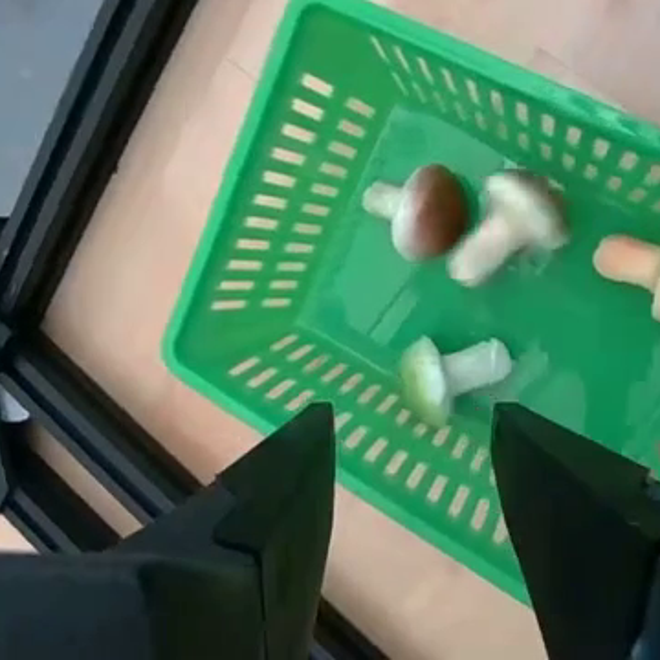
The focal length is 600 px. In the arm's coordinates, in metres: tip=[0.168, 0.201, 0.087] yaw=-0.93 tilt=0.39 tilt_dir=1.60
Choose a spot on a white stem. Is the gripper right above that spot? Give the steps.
White stem: at (477, 367)
Where the gripper would land: (479, 366)
Error right in the image: about -0.001 m
Error up in the image: about -0.001 m
Image right, in the arm's axes = (cos(yaw), sin(yaw)) = (cos(-0.93), sin(-0.93)) = (0.598, -0.802)
Image up, in the arm's axes = (-sin(yaw), cos(yaw)) = (0.802, 0.598)
Move = error right * image right + error up * image up = -0.001 * (0.598, -0.802) + (-0.001) * (0.802, 0.598) = (-0.001, 0.000) m
New position = tip + move = (0.168, 0.201) + (-0.001, 0.000) = (0.167, 0.201) m
Length of the move = sqrt((-0.001)^2 + 0.000^2) = 0.001 m
Lined up (within 0.02 m)? 0.001 < 0.02, so yes
